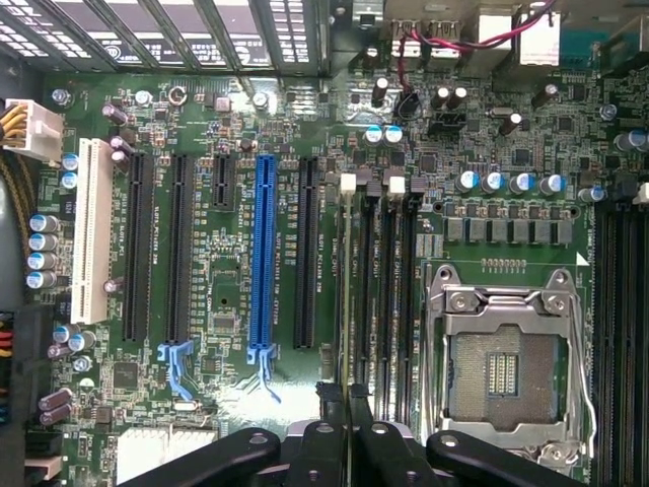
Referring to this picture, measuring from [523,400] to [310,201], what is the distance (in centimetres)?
13.9

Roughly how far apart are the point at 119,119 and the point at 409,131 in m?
0.142

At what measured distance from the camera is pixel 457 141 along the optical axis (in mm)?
196

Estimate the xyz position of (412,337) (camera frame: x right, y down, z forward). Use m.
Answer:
(0.042, 0.043, 0.191)

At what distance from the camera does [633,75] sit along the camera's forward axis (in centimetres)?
19.6

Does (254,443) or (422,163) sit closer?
(254,443)

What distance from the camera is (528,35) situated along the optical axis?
0.547 feet

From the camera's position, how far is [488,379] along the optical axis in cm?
18.9

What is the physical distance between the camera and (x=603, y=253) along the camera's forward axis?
18.6 cm

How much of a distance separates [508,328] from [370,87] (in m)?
0.135

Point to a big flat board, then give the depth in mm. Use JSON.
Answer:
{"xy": [234, 406], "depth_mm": 193}

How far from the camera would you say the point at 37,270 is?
0.192 meters

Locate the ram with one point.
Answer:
(346, 304)

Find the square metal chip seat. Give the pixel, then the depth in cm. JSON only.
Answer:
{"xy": [507, 356], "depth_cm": 18.9}

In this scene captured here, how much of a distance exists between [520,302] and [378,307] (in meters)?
0.067

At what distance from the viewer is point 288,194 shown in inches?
7.73

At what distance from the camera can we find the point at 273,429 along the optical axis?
19.2cm

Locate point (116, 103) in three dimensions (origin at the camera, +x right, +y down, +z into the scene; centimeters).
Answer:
(-10.4, -7.2, 19.8)

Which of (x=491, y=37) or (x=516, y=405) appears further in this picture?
(x=516, y=405)
